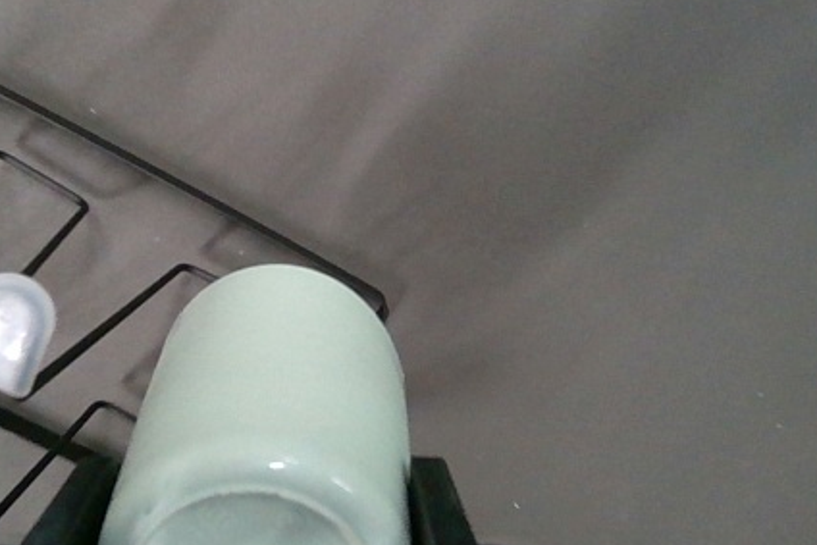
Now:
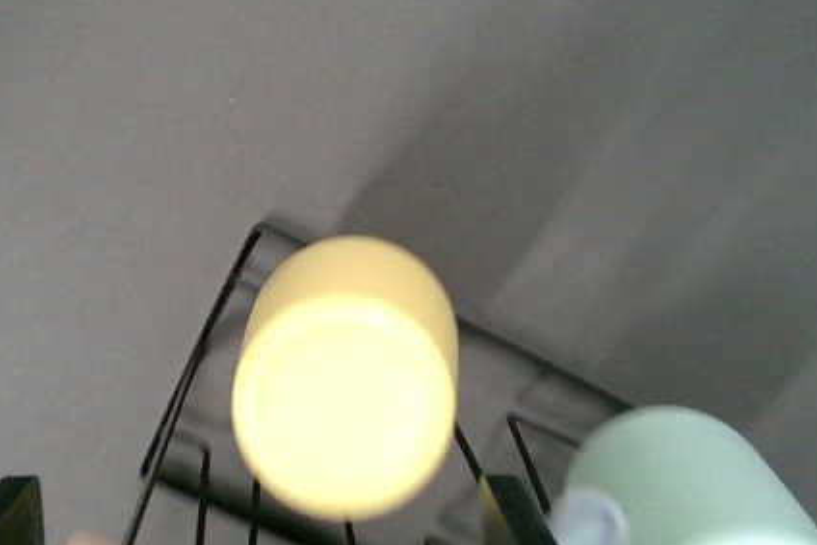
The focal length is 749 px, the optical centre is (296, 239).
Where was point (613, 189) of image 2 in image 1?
[303, 11]
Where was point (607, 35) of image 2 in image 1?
out of view
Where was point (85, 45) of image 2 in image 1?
out of view
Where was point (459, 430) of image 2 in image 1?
[138, 284]
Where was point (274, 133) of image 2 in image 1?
out of view
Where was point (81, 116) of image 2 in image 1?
out of view
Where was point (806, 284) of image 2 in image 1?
[525, 132]
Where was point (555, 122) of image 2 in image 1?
out of view
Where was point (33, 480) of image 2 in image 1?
on the gripper
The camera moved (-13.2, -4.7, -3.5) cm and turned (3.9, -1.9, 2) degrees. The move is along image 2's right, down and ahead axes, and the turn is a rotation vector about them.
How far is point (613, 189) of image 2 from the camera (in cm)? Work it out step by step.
In image 1: (303, 11)
Lens distortion: small
Corrected for the turn = (303, 11) rotated by (-3.9, 1.9, -2) degrees = (321, 65)
Parallax in x = 321 - 613 = -292 px
Pixels from centre = 321 - 296 = 25 px
Depth = (focal length · move right - pixels from centre · move ahead) / parallax = (749 · (-13.2) - 25 · (-3.5)) / (-292) = (-9886.8 - (-87.5)) / (-292) = -9799.3 / (-292) = 33.6 cm
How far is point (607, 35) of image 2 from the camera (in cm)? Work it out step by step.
In image 1: out of view, so can't triangulate
Depth ≈ 31.9 cm
